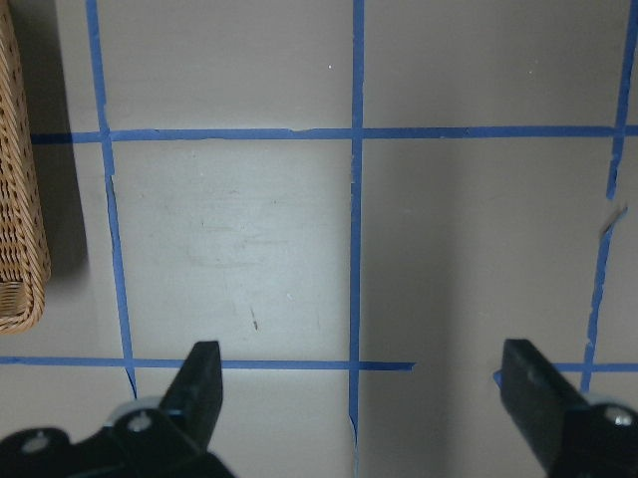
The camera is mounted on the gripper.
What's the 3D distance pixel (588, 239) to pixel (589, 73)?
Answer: 0.153 meters
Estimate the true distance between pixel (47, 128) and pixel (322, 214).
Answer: 0.275 meters
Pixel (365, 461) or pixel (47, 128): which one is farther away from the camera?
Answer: pixel (365, 461)
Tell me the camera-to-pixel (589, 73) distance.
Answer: 0.414 meters
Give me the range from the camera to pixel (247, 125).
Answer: 0.436 meters
